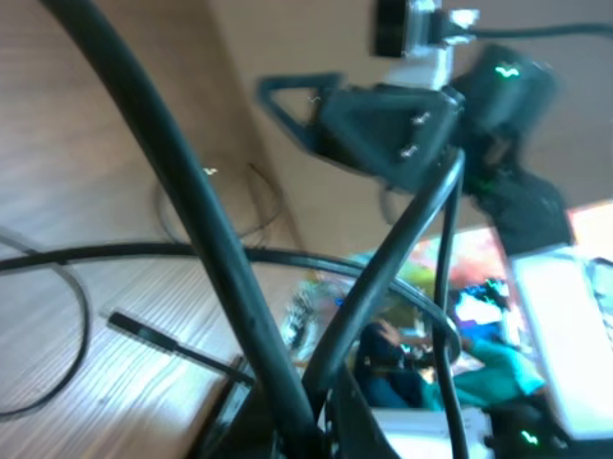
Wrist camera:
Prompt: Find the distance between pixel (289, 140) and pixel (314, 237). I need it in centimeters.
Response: 24 centimeters.

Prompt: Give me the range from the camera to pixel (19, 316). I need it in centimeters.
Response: 36 centimeters.

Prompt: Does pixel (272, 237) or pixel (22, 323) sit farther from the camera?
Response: Pixel (272, 237).

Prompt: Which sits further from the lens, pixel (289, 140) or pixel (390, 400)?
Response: Pixel (390, 400).

